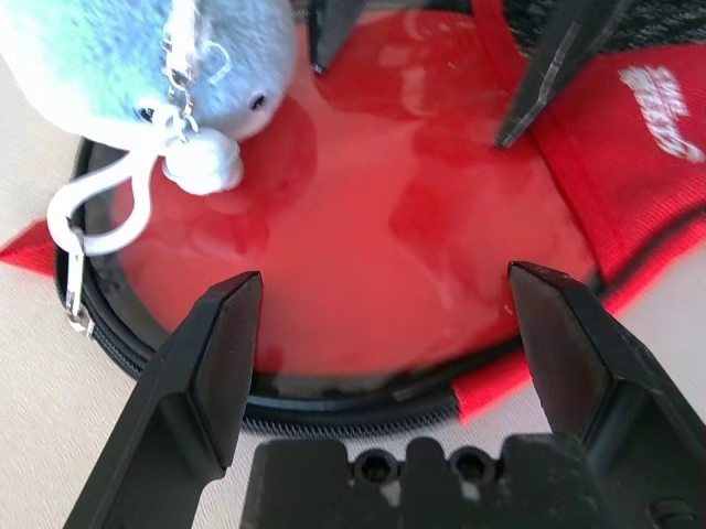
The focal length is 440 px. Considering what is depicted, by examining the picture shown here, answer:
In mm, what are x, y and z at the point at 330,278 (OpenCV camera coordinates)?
(-7, 3, 137)

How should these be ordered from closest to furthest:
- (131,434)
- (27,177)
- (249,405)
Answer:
(131,434) → (249,405) → (27,177)

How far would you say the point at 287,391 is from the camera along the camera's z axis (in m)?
0.123

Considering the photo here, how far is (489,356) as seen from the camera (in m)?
0.125

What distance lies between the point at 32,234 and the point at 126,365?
0.068m

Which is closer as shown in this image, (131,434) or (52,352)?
(131,434)

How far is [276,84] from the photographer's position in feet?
0.466

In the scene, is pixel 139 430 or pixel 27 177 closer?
pixel 139 430

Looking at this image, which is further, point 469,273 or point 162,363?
point 469,273

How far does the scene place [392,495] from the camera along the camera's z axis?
5.7cm

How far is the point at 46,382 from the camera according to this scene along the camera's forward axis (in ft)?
0.442

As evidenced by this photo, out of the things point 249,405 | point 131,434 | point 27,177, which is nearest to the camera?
point 131,434

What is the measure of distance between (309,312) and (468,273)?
0.164ft

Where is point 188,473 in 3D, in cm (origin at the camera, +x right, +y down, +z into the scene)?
(-3.0, 3.8, 8.0)

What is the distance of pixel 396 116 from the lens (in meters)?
0.163

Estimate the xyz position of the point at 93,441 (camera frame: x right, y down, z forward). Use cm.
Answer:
(-7.7, 5.1, 12.8)

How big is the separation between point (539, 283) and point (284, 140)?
103 mm

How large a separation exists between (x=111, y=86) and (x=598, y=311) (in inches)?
5.42

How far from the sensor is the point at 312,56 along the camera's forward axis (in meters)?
0.173

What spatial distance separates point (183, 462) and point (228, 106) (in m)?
0.102

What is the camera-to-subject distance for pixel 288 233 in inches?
5.65

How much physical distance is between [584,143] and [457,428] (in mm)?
103

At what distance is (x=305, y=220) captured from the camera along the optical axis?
145mm
